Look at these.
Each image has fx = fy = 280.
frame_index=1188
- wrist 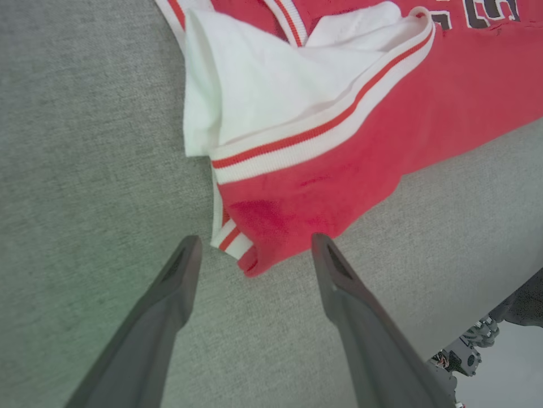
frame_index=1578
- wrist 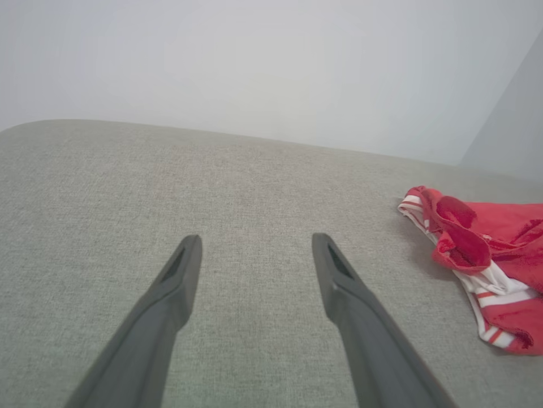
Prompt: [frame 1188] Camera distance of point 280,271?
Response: 154mm.

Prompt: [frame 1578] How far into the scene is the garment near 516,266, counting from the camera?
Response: 237mm.

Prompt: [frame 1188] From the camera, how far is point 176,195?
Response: 131mm.

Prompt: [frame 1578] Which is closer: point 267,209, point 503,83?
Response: Point 267,209.

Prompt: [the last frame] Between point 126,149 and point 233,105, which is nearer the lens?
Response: Point 126,149.

